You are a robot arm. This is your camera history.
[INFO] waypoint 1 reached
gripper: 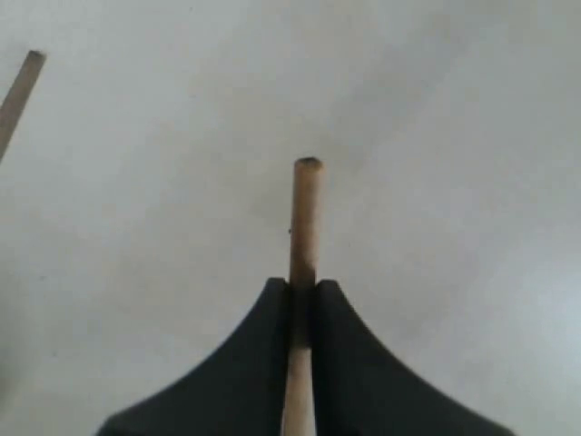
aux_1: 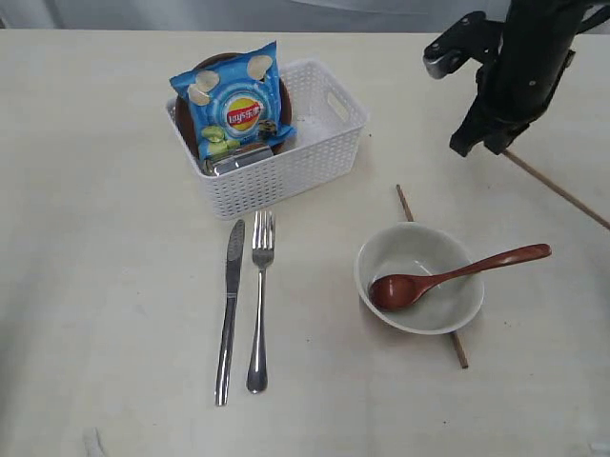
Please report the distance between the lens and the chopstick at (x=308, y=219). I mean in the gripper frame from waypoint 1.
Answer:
around 0.111 m
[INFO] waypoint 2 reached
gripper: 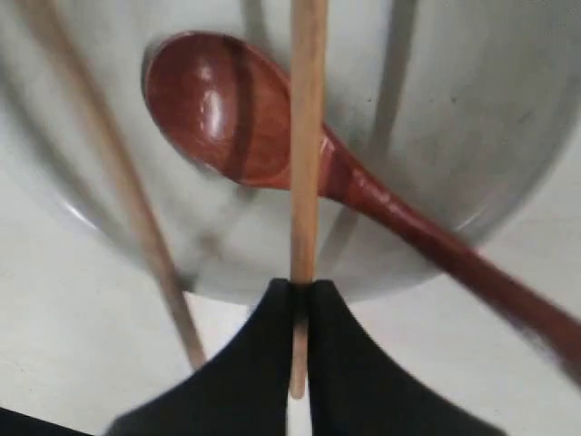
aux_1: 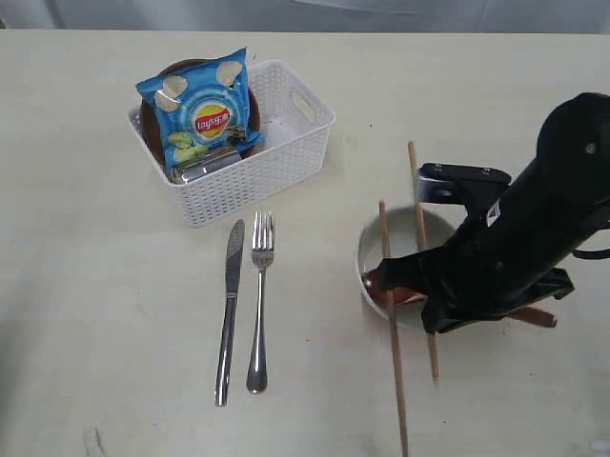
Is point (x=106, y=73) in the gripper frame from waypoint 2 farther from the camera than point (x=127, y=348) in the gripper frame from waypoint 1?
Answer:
no
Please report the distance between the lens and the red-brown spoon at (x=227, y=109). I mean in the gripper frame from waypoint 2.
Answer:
around 0.142 m
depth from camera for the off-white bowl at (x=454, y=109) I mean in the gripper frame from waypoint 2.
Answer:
around 0.140 m
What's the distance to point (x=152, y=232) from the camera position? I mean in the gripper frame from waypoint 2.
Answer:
around 0.184 m
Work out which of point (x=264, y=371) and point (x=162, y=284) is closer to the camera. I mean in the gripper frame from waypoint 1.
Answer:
point (x=264, y=371)
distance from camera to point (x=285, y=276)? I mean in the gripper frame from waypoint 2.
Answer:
around 0.174 m
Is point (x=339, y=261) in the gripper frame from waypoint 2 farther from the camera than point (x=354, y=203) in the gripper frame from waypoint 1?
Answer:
no
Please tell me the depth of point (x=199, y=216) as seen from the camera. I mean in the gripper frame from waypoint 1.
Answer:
around 0.186 m
